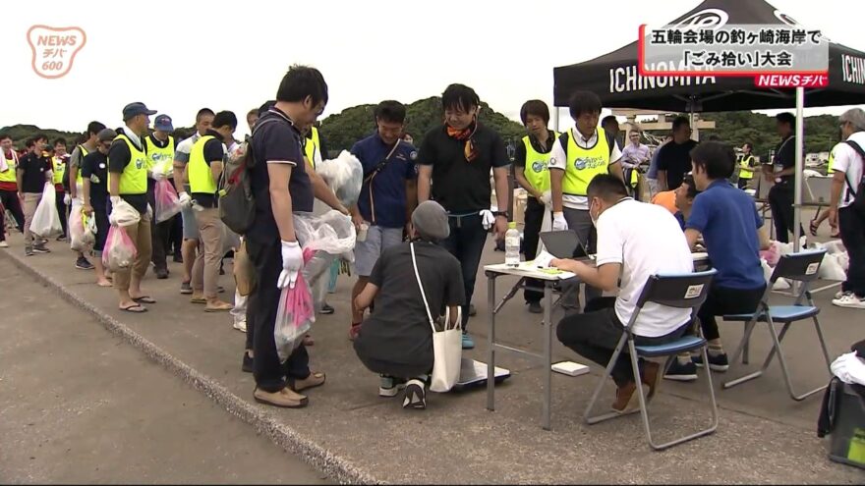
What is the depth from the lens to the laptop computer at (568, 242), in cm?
438.3
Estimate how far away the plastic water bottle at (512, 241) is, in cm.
408.6
